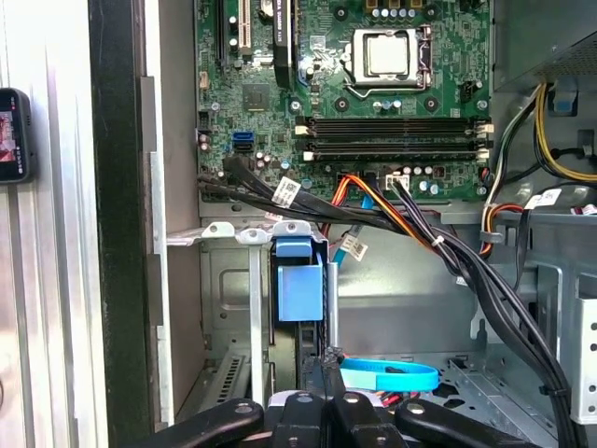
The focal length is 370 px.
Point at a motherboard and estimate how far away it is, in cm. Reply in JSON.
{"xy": [322, 91], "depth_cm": 30.6}
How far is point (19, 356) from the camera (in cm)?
33.2
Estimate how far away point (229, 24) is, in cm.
29.8
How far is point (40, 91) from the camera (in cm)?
31.8
